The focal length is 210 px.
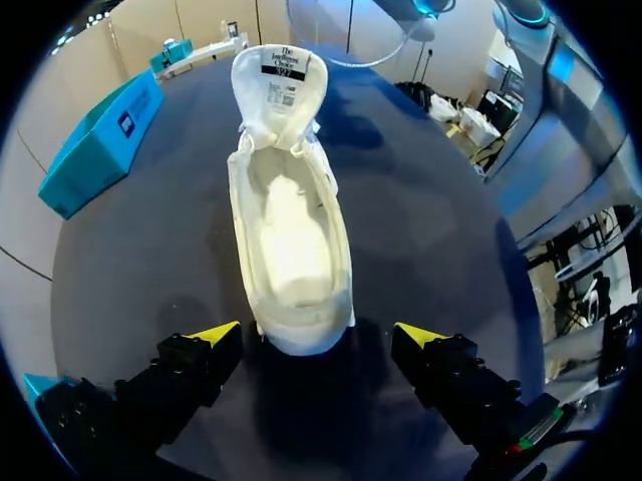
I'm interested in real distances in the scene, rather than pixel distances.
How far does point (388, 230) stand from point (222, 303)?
0.200 metres

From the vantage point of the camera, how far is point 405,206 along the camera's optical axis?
0.822 feet

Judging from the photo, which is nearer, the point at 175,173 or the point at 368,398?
the point at 368,398

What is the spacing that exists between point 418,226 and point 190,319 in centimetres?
28.6

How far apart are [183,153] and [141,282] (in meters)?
0.226

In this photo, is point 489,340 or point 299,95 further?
point 489,340

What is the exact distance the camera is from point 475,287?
21.0cm

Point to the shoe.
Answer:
(291,229)

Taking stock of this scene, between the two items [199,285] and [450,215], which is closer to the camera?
[199,285]

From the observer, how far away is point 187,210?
0.242m

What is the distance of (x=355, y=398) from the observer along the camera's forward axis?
6.52 inches

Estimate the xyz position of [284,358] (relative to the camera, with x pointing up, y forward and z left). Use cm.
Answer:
(-10.8, 18.1, 3.3)

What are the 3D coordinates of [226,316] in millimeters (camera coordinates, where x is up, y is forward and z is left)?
(-72, 194, 95)

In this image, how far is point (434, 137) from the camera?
1.046ft

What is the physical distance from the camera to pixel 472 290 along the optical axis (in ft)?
0.685

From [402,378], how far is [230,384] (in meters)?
0.174

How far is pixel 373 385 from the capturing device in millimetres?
171

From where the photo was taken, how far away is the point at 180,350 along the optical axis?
60 mm
